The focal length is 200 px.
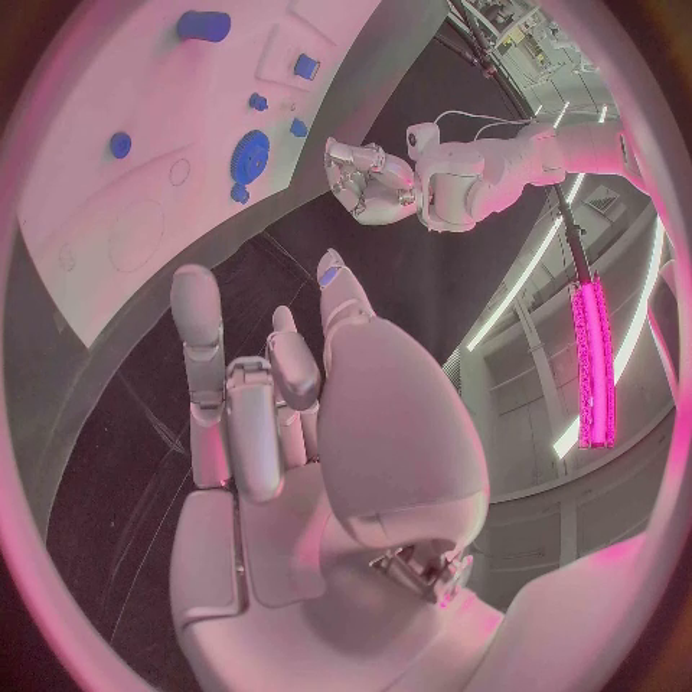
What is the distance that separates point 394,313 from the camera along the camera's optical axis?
1.097 metres

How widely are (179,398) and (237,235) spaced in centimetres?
54.6

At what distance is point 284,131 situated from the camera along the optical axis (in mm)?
211

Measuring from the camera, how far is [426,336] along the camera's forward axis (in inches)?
45.23

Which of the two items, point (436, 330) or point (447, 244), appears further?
point (436, 330)

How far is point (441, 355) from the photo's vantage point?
121.4cm

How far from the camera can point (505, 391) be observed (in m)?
1.912

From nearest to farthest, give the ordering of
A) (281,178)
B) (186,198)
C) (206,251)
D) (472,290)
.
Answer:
(186,198) < (206,251) < (281,178) < (472,290)

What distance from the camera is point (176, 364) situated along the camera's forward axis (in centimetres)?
55.6

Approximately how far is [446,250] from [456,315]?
33.6cm

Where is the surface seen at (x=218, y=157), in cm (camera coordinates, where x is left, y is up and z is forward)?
(13.0, 16.2, 14.7)

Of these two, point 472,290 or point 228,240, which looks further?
point 472,290

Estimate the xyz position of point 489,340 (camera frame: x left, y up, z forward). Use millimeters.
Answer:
(-2259, 57, 2408)

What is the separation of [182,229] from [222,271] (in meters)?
0.633

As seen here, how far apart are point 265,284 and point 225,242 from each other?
1.771ft

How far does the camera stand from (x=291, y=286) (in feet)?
2.819

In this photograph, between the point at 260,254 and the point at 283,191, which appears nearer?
the point at 283,191

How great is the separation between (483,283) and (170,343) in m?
1.572

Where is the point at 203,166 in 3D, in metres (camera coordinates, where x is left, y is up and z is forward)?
(0.138, 0.147, 0.137)

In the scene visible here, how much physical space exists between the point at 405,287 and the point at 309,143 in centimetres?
85.3

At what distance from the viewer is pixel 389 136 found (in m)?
0.561

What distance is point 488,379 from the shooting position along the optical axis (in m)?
2.024

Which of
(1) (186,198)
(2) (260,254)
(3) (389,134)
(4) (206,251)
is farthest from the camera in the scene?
(2) (260,254)
